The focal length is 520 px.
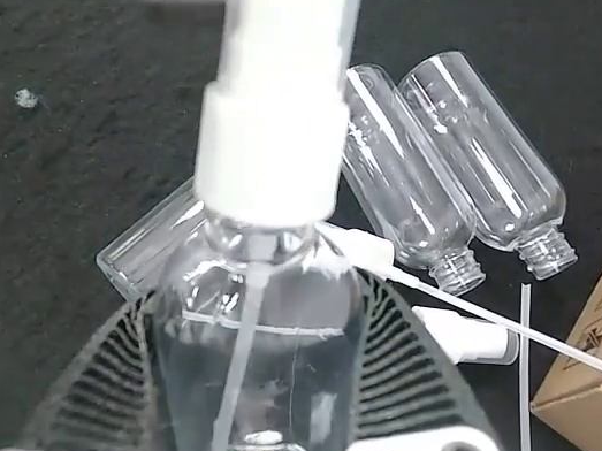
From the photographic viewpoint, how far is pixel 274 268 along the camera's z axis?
0.102m

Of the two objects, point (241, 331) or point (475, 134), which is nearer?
point (241, 331)

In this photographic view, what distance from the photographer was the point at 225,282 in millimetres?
103

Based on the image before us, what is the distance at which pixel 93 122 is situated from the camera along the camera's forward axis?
0.272 m

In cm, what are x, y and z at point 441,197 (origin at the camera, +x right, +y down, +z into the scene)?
(6.0, -1.2, 22.6)

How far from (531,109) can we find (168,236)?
210mm

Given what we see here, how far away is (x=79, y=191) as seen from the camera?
251 mm

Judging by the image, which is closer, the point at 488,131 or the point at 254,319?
the point at 254,319

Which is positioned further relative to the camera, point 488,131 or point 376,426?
point 488,131

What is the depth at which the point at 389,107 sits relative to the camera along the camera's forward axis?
0.799ft

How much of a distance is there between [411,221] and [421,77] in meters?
0.078

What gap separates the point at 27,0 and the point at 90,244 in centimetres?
17.9

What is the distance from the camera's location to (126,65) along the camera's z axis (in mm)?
293

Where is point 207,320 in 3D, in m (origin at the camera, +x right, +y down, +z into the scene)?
(-0.019, 0.019, 0.104)

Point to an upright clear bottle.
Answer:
(252,344)

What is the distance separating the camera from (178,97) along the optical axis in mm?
284

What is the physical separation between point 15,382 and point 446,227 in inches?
7.31

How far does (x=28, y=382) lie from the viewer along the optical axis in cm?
20.7
